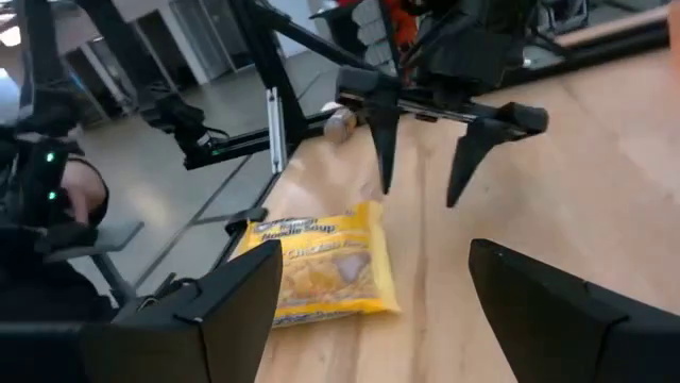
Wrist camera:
Prompt: sideways offset the packet at (318, 265) vs gripper
(in cm)
Response: 3.0 centimetres to the left, more or less.

Prompt: how far forward along the gripper's axis is the packet at (318, 265) relative to the finger tips
(in cm)
Response: The packet at (318, 265): 14.7 centimetres.

